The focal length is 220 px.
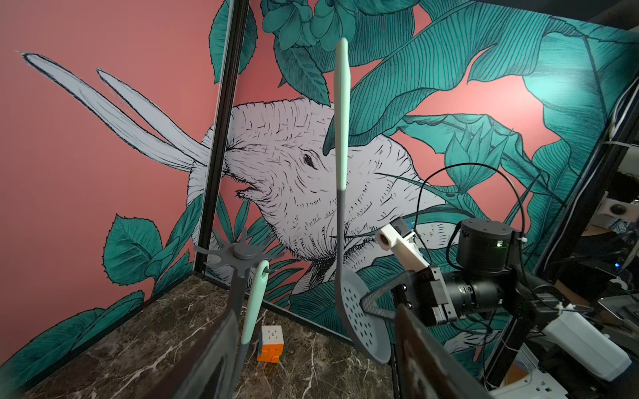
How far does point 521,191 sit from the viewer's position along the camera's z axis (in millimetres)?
596

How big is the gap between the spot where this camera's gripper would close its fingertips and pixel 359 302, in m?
0.200

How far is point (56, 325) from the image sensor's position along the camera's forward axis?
0.466 metres

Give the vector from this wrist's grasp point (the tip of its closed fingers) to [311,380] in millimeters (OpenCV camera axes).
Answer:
(-6, 392, 470)

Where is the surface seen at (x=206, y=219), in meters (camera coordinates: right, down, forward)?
(-0.396, 0.091, 0.828)

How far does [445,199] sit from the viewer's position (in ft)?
2.102

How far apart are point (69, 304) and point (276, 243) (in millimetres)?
507

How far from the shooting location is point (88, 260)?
0.495 meters

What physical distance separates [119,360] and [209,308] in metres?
0.223

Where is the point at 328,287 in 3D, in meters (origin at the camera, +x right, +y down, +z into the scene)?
(0.052, 0.304, 0.773)

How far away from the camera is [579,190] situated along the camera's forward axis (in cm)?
55.9

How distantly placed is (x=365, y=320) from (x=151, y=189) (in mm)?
619

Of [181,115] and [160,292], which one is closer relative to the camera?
[181,115]

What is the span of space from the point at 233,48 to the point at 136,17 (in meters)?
0.281

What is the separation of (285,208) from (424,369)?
2.320 ft

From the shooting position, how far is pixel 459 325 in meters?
0.693

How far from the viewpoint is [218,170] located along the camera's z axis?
31.18 inches

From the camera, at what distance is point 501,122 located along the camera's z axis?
0.576 meters

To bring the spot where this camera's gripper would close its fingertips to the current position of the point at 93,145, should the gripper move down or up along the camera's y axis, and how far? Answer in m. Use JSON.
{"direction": "up", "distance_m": 0.141}

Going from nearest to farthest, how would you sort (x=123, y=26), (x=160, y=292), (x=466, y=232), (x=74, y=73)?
(x=466, y=232) → (x=74, y=73) → (x=123, y=26) → (x=160, y=292)

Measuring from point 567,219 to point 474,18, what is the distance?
53.0cm

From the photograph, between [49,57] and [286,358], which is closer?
[49,57]

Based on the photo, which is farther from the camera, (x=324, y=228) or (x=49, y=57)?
(x=324, y=228)

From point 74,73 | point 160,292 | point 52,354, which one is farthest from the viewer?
point 160,292

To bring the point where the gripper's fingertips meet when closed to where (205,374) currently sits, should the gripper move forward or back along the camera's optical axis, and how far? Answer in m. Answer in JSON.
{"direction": "back", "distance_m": 0.026}

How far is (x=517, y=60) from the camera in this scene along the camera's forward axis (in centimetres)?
54.6

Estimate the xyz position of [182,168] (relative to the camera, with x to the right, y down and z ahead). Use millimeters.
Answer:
(-397, -70, 680)
